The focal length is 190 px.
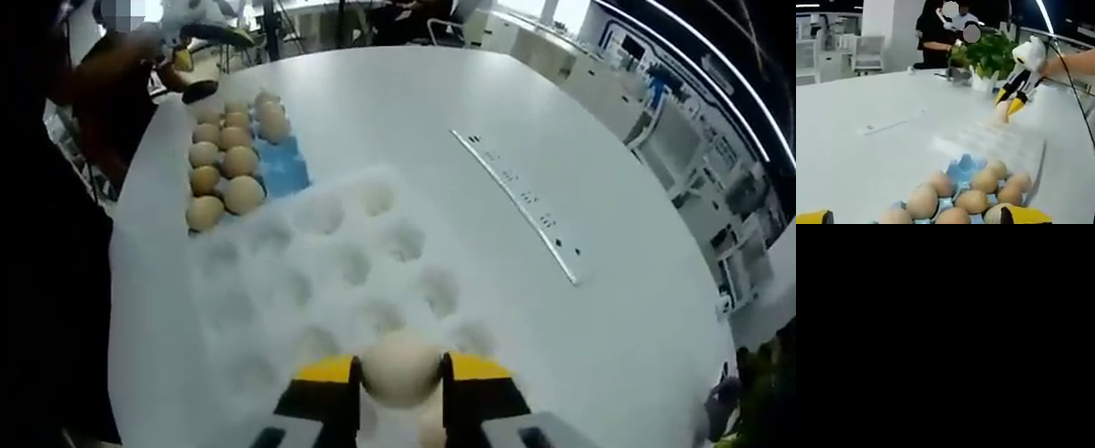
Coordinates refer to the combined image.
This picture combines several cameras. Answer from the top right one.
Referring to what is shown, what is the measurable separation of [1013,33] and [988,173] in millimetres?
2385

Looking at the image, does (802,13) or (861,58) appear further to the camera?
(802,13)

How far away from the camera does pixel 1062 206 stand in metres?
0.294

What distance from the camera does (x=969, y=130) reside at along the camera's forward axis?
481 mm

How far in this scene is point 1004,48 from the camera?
0.898 meters

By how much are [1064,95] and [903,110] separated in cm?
158.6

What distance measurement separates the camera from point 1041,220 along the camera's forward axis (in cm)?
8.5

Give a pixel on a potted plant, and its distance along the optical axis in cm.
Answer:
(987, 57), 88.2 cm

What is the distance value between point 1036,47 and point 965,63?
2.064ft

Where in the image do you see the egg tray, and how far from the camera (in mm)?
(966, 167), 348 mm

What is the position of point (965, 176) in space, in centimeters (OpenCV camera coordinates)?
(3.6, 10.9, 31.6)

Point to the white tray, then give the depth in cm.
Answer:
[980,140], 43.5 cm

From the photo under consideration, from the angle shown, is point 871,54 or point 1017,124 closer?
point 1017,124

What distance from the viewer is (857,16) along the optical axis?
5317mm

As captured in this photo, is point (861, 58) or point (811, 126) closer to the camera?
point (811, 126)

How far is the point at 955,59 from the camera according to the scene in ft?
3.387

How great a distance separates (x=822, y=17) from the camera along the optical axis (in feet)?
16.265

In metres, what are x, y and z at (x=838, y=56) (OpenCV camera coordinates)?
(-1.429, -0.790, 2.280)

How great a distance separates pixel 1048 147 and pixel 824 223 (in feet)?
1.966

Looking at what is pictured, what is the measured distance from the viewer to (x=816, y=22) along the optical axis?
4906 mm
